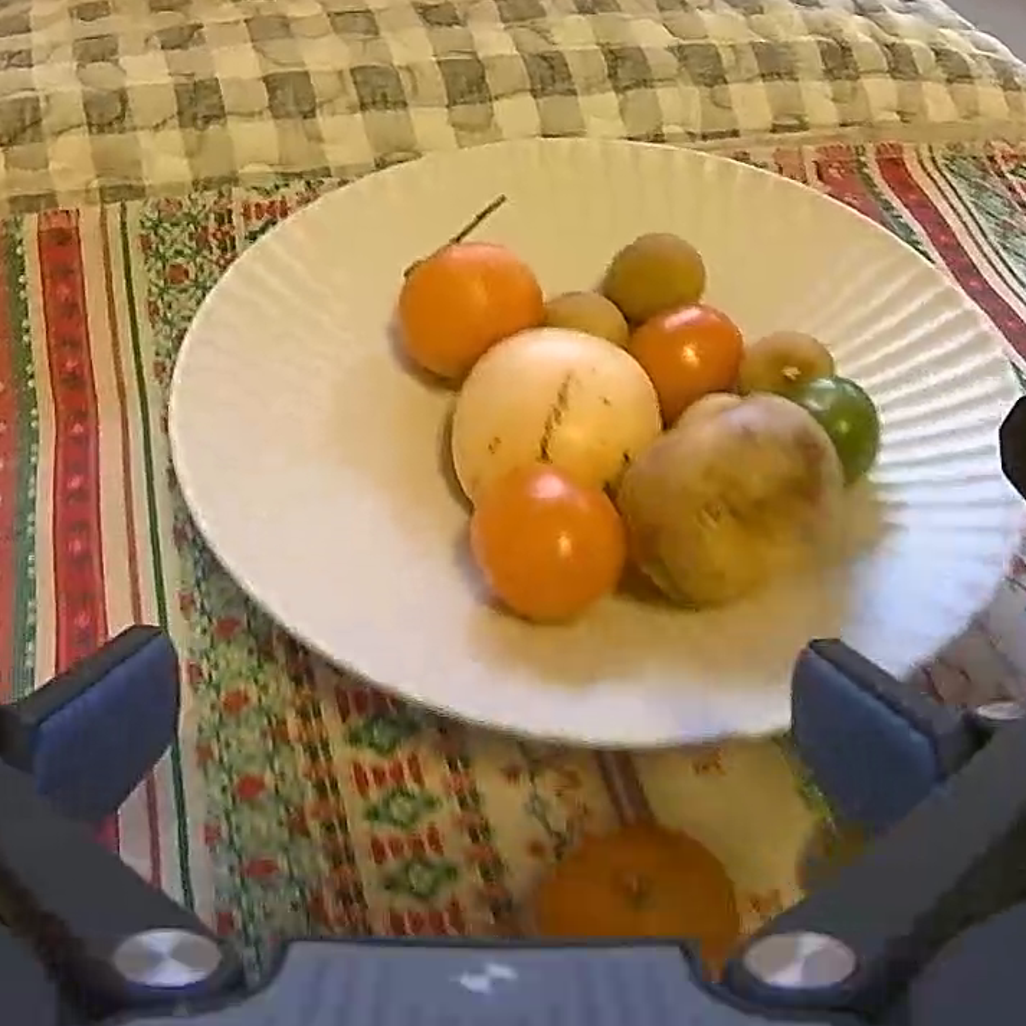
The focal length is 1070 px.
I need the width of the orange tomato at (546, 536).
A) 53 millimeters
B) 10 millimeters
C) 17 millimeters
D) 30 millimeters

D

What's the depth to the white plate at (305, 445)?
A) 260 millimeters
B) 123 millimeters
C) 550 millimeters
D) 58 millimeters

A

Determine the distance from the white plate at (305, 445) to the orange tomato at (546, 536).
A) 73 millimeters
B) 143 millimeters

A

